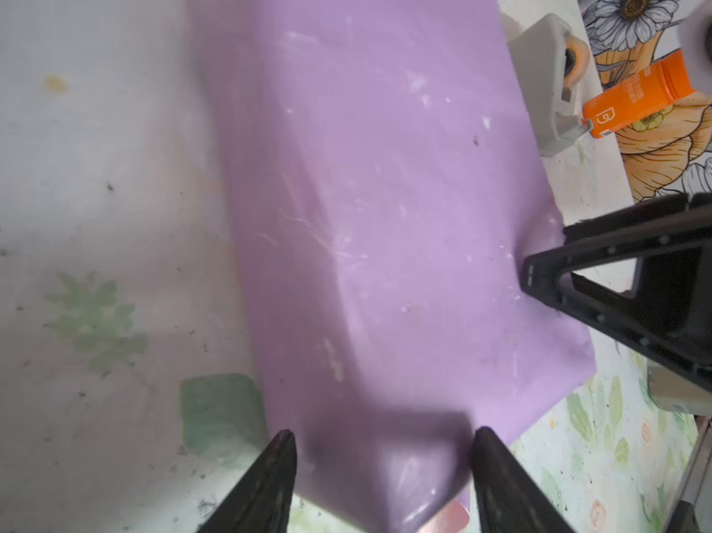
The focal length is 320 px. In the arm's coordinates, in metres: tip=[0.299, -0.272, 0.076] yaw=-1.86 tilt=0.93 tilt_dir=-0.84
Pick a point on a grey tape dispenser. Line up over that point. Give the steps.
Grey tape dispenser: pixel (544, 97)
Where the gripper would land: (384, 451)
Offset right in the picture ~ 0.219 m
Offset up in the picture ~ 0.264 m
Picture right, in the arm's axes = (cos(yaw), sin(yaw)) = (cos(-1.86), sin(-1.86)) = (-0.285, -0.958)
Picture up, in the arm's axes = (-sin(yaw), cos(yaw)) = (0.958, -0.285)
Move = offset right * picture right + offset up * picture up = 0.219 * (-0.285, -0.958) + 0.264 * (0.958, -0.285) = (0.190, -0.285) m
Goal = tip + move = (0.299, -0.272) + (0.190, -0.285) = (0.489, -0.557) m
Length of the move = sqrt(0.190**2 + (-0.285)**2) = 0.343 m
Lined up already (within 0.02 m)? 0.343 >= 0.02, so no
